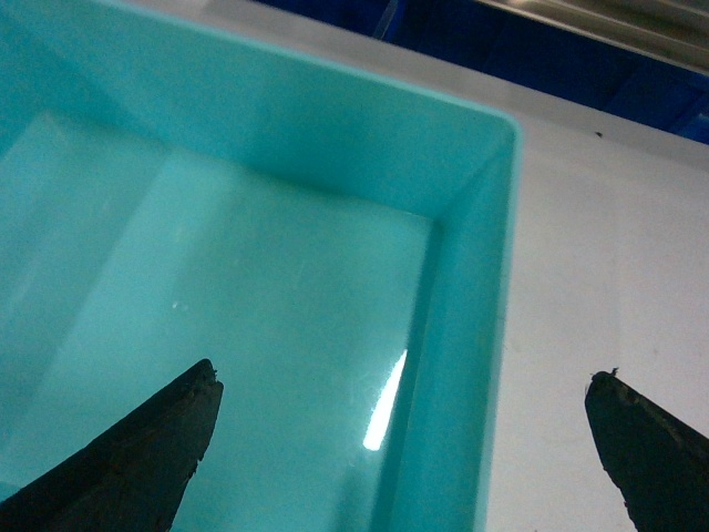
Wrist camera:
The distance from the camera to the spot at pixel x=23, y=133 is 29.6 cm.
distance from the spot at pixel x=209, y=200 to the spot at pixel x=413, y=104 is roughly 14.9 cm
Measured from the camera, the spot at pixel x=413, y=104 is 22.8 cm away.
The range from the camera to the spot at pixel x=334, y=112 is 24.6 cm.
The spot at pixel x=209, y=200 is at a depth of 29.5 cm.
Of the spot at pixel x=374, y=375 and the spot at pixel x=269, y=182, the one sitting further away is the spot at pixel x=269, y=182.
